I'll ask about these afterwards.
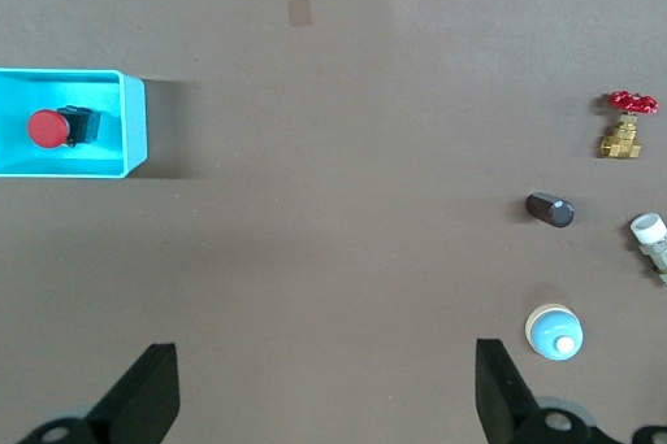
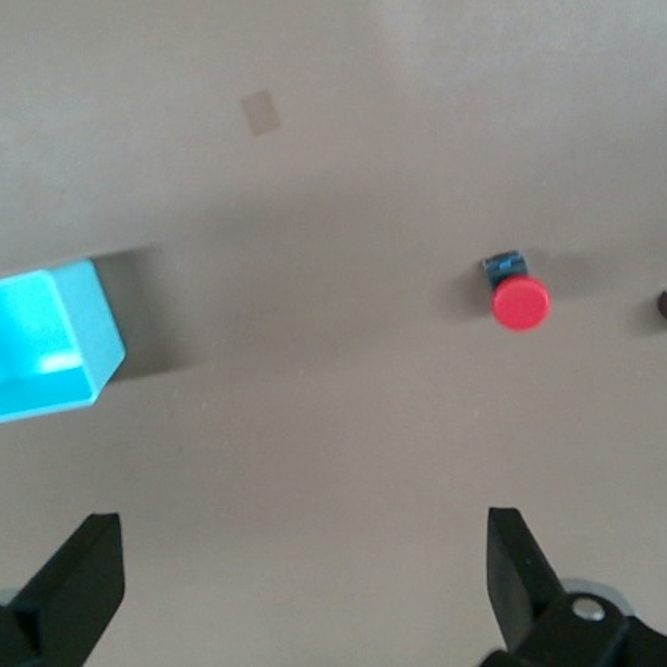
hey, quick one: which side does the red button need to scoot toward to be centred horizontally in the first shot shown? Right
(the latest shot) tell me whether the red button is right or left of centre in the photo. Right
